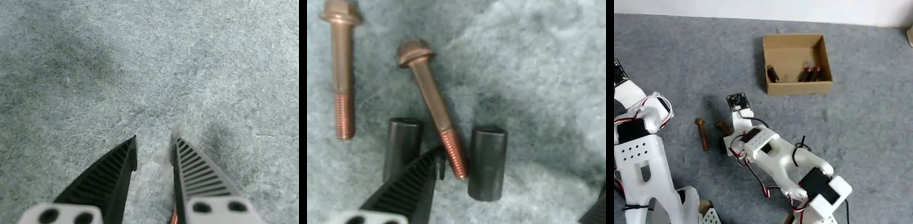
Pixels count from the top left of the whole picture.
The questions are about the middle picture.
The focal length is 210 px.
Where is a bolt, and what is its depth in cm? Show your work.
Pixel: (429, 95)
Edges: (408, 42), (463, 150)
Apparent size = √((463 - 408)² + (150 - 42)²) = 121 px
Actual size ≈ 6.3 cm
Depth = focal length × actual size / apparent size = 210 × 6.3 / 121 = 10.9 cm
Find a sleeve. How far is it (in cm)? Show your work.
Pixel: (487, 163)
Edges: (482, 201), (490, 125)
Apparent size = √((490 - 482)² + (201 - 125)²) = 76 px
Actual size ≈ 3.8 cm
Depth = focal length × actual size / apparent size = 210 × 3.8 / 76 = 10.5 cm
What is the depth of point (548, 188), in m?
0.113
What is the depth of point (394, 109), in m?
0.120
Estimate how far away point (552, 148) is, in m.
0.110
